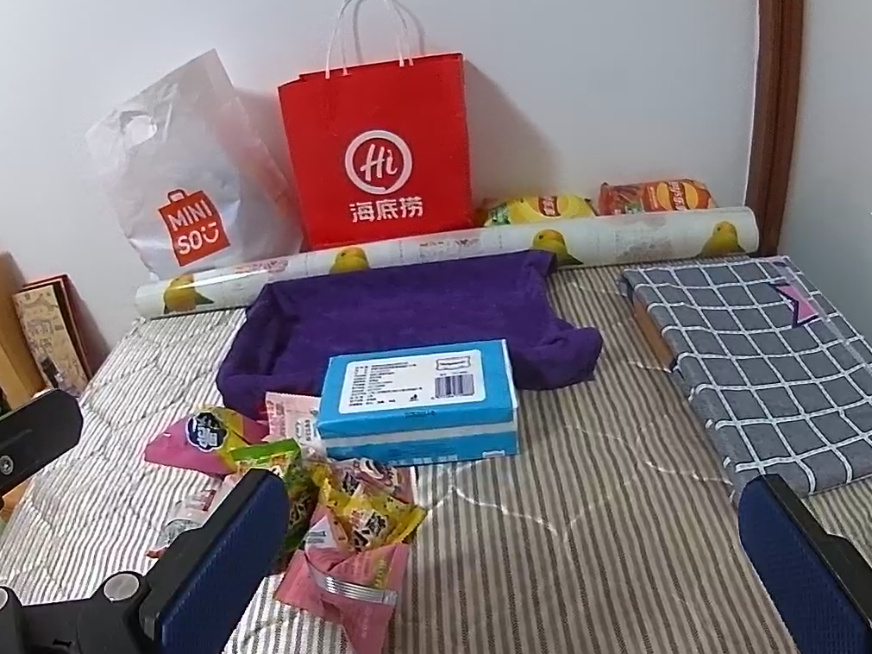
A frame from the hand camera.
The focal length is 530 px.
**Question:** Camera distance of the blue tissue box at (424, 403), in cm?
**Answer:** 39.4

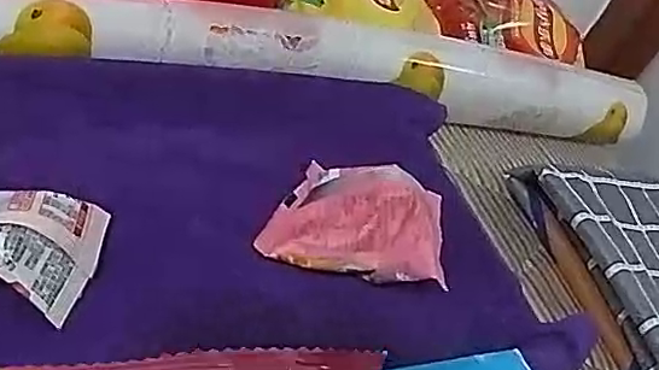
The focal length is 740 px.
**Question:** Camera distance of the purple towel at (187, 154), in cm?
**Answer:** 39.8

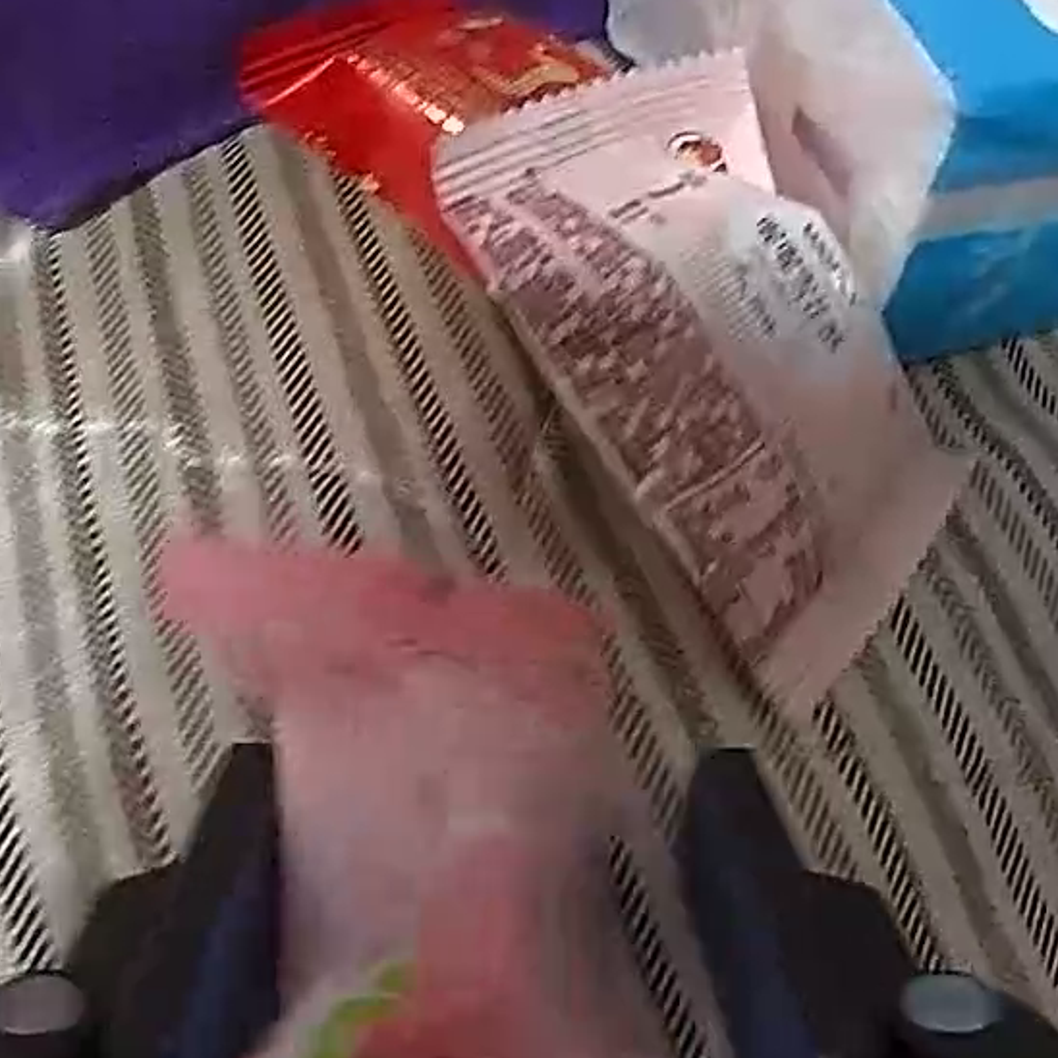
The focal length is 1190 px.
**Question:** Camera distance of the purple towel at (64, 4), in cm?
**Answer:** 15.3

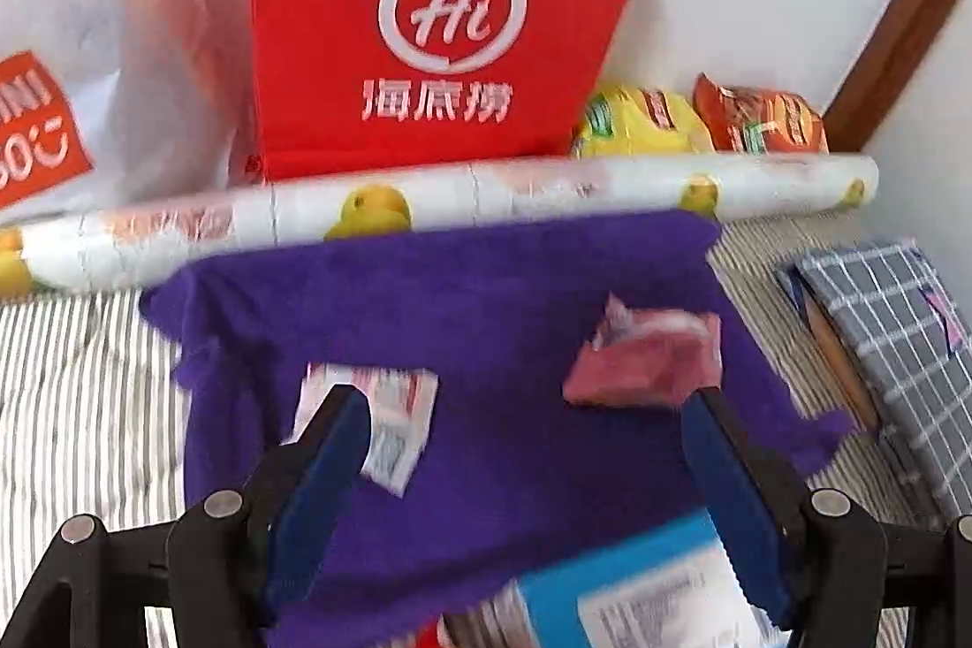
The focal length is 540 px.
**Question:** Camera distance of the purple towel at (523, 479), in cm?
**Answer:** 27.0

